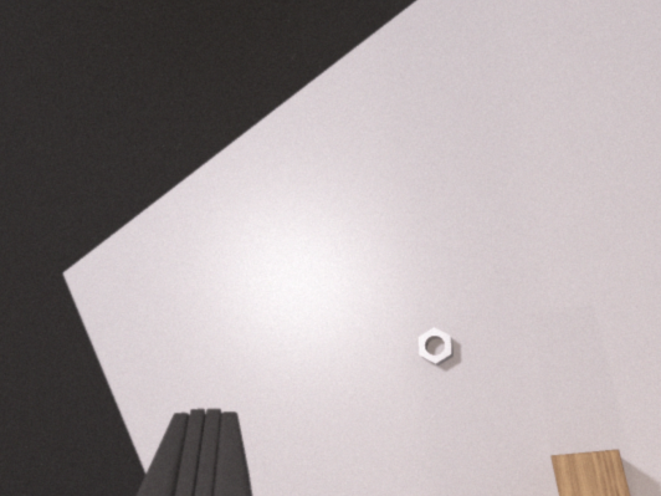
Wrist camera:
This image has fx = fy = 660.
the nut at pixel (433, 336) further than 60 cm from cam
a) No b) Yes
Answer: a
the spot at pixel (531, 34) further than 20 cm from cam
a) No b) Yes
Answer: b
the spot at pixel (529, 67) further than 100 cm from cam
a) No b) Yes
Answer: a
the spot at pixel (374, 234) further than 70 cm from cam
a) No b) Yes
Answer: a
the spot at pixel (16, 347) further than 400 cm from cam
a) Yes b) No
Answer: b
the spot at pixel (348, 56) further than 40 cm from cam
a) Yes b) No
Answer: a
